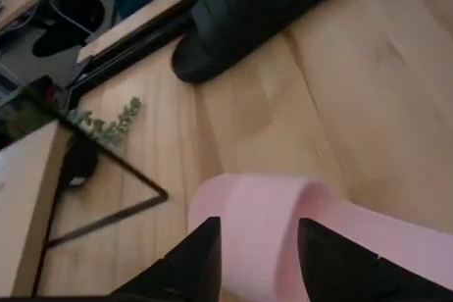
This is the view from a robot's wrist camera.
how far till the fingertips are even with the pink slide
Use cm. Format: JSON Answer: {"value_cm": 13.0}
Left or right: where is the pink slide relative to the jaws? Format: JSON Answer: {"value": "right"}
